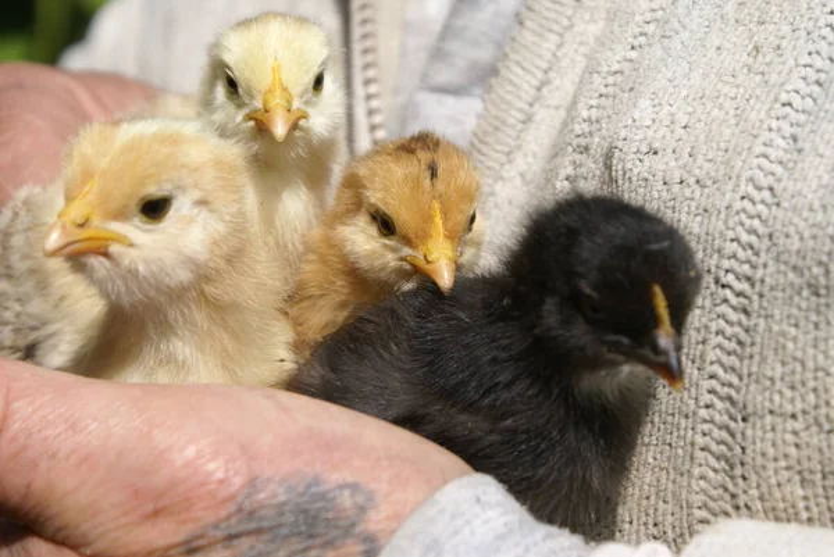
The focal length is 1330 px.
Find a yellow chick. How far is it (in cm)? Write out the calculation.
Position in the image: (171, 256)
Edges: (110, 125), (230, 381)
Apparent size = sqrt((230 - 110)^2 + (381 - 125)^2) = 283 px
Real size: about 5.7 cm
Depth = focal length * real size / apparent size = 1330 * 5.7 / 283 = 26.8 cm
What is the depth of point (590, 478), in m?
0.258
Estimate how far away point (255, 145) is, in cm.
29.9
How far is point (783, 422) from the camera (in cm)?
24.4
